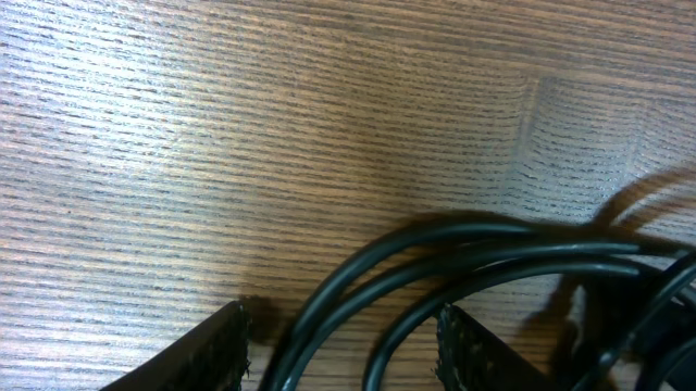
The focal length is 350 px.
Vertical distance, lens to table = 0.094 m
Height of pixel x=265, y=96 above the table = 0.000 m
